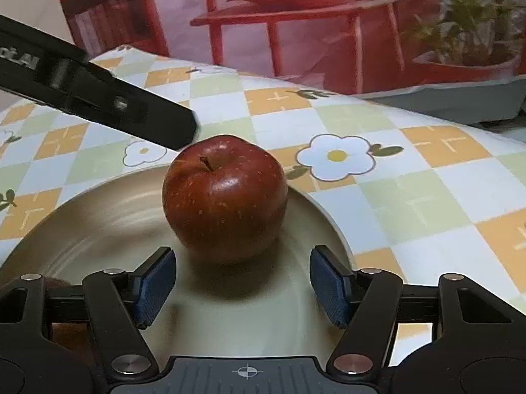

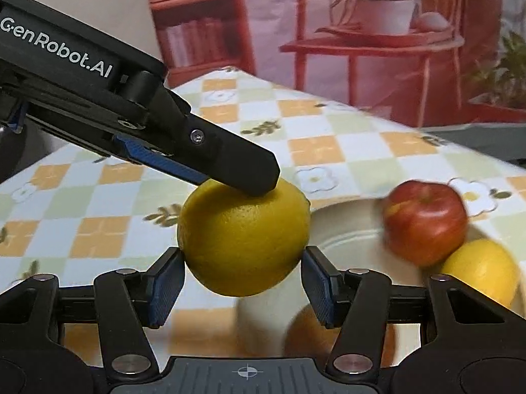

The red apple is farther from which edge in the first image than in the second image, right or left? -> right
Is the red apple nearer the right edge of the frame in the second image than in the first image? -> yes
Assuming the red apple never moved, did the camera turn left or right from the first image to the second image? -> left
